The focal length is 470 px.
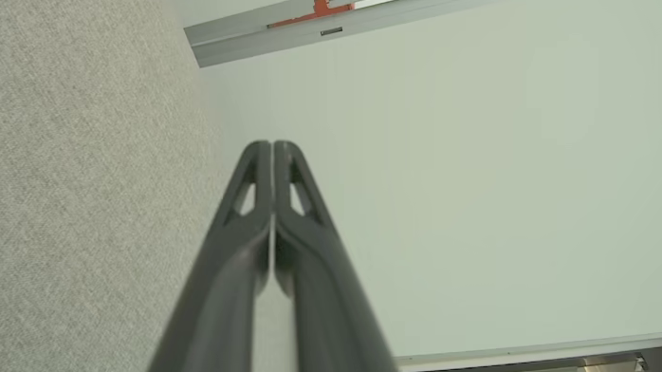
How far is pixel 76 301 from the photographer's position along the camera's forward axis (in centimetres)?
21.3

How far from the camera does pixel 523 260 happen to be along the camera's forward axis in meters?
1.10

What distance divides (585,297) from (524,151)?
483 millimetres

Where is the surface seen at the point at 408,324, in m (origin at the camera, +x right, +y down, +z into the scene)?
(0.188, 0.340, 1.245)

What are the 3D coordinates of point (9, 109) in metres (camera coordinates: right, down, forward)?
(-0.141, -0.033, 0.181)

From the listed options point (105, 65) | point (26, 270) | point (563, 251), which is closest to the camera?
point (26, 270)

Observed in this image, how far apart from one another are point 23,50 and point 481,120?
0.79 metres

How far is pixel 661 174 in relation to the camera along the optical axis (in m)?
0.96

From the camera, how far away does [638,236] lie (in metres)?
1.06

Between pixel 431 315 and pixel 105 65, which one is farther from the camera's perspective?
pixel 431 315

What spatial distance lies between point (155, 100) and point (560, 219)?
0.93 meters

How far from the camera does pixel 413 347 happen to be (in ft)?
4.31

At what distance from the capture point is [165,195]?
31.2cm

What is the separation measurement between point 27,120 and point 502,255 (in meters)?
1.05

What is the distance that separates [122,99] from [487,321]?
3.809 feet

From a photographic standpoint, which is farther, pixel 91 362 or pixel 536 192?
pixel 536 192

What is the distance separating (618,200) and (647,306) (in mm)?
377

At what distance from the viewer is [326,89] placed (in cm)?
80.3

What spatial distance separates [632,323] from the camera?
4.141 ft

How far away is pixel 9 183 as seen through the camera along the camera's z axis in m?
0.18

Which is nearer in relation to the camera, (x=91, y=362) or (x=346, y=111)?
(x=91, y=362)

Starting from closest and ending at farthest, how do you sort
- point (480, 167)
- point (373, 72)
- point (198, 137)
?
point (198, 137) → point (373, 72) → point (480, 167)

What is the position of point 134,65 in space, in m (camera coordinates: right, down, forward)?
(-0.133, -0.082, 0.292)
